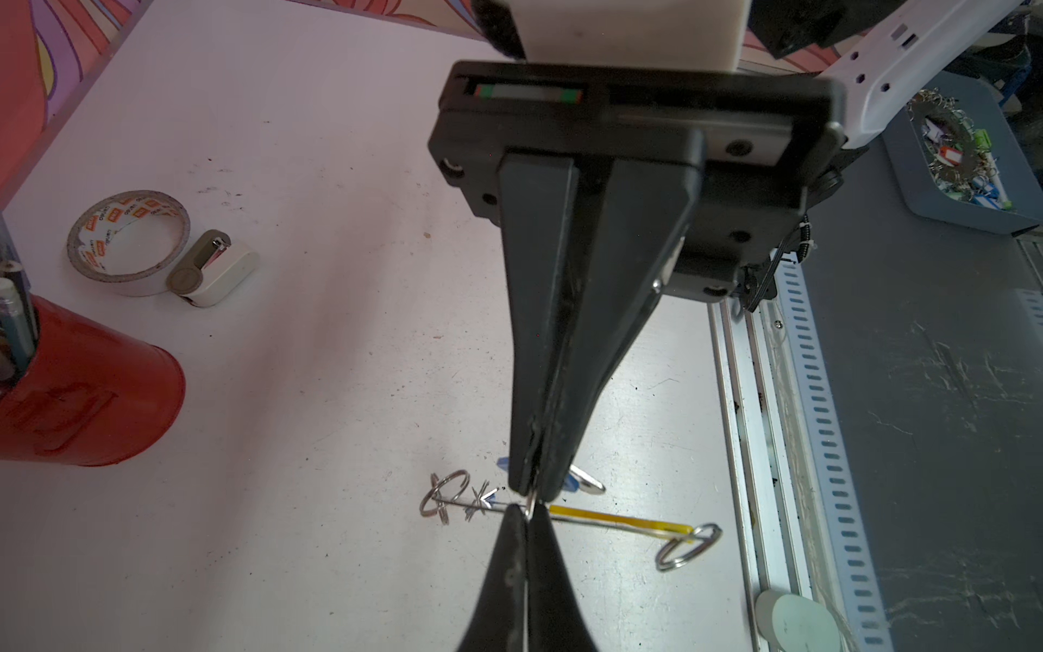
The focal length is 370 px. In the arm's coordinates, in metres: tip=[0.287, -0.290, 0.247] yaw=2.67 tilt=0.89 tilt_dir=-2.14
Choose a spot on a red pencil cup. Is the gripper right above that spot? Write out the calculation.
Red pencil cup: pixel (92, 403)
Spot straight below the gripper: (485, 506)
Error right in the picture: about -0.256 m
Error up in the picture: about 0.059 m
Picture right, in the arm's axes = (cos(yaw), sin(yaw)) = (cos(2.67), sin(2.67)) = (-0.891, 0.454)
Picture up, in the arm's axes = (-sin(yaw), cos(yaw)) = (-0.454, -0.891)
Move = error right * picture right + error up * picture up = -0.256 * (-0.891, 0.454) + 0.059 * (-0.454, -0.891) = (0.201, -0.169) m
Target = tip + move = (0.287, -0.290) + (0.201, -0.169) = (0.488, -0.459) m
Distance to move = sqrt(0.201^2 + (-0.169)^2) = 0.263 m
Lined up (within 0.02 m)? 0.263 >= 0.02, so no
